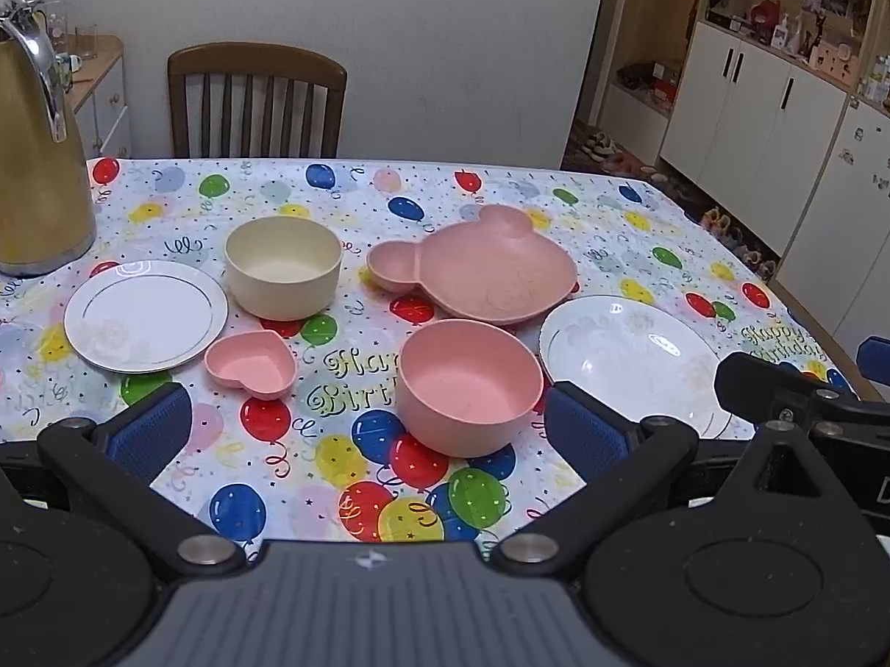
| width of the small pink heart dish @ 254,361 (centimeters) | 7.6 |
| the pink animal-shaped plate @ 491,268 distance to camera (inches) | 24.4 |
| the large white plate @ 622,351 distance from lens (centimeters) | 52.0 |
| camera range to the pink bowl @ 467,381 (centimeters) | 45.9 |
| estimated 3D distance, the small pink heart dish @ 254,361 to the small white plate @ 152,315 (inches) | 4.6 |
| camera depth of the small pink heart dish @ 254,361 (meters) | 0.463 |
